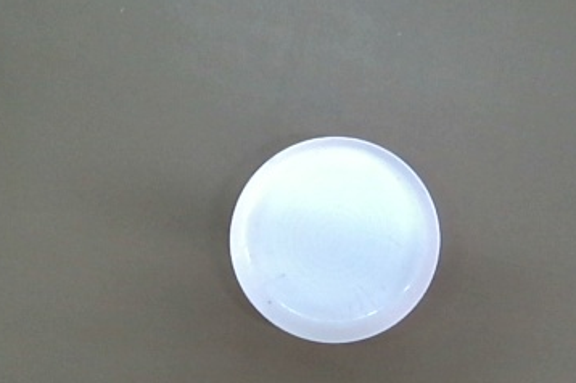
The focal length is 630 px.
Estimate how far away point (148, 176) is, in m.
0.56
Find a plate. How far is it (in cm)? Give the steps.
Location: (333, 238)
Edges: (230, 239), (440, 239)
Size in pixels = 440 - 230 = 210 px
True size ~ 18.4 cm
Distance = focal length * true size / size in pixels = 630 * 18.4 / 210 = 55.2 cm
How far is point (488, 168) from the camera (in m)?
0.55
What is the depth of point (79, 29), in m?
0.54
